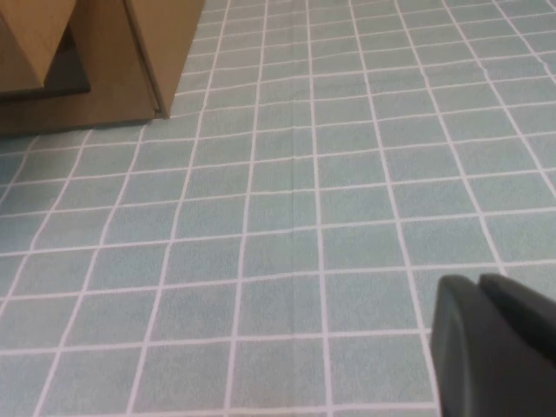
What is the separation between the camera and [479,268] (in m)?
0.291

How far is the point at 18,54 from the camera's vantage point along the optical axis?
24.4cm

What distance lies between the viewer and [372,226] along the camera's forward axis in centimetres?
32.8

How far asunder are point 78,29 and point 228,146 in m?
0.145

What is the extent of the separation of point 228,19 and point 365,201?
0.370m

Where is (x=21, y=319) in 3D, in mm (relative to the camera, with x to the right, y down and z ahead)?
(-145, 58, 308)

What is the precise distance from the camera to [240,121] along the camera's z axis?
0.445 metres

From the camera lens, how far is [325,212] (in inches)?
13.51

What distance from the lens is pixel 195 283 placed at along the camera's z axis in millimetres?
310

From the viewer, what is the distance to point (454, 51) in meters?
0.488

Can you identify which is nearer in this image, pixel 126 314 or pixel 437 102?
pixel 126 314

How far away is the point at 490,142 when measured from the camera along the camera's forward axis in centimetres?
37.7

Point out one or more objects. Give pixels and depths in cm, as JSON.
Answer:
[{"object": "box", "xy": [114, 52], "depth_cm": 41.8}]

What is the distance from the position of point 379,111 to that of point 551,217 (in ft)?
0.535

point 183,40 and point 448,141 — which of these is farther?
point 183,40

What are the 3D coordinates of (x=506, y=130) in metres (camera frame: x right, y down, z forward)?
(0.172, -0.065, 0.385)

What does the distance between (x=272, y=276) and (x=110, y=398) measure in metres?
0.107

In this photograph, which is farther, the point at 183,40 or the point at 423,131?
the point at 183,40
